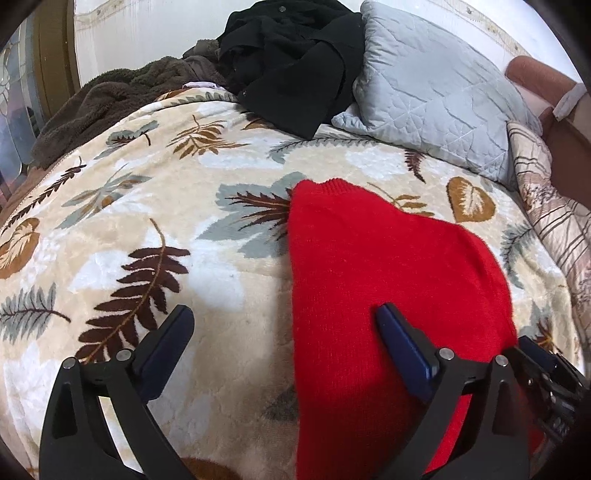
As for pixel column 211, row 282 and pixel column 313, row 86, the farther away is pixel column 313, row 86.
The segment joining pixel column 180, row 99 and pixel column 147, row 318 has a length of 18.7in.
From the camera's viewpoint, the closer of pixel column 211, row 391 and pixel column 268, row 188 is pixel column 211, row 391.
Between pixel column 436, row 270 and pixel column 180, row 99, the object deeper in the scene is pixel column 180, row 99.
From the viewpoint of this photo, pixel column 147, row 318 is 5.4in away.
